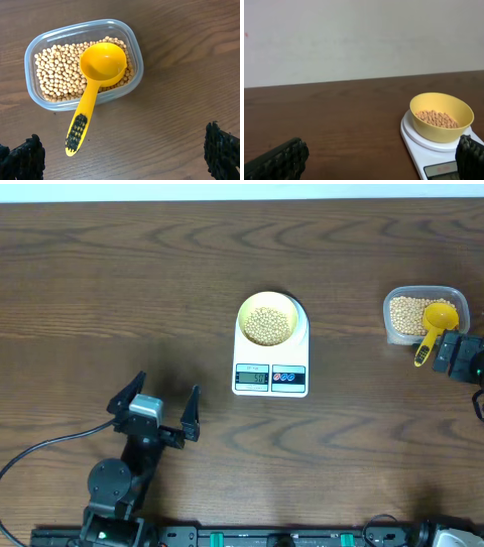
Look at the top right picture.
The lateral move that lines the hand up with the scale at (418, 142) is 6.6 centimetres to the right.
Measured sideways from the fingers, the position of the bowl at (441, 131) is 9.6 centimetres to the right.
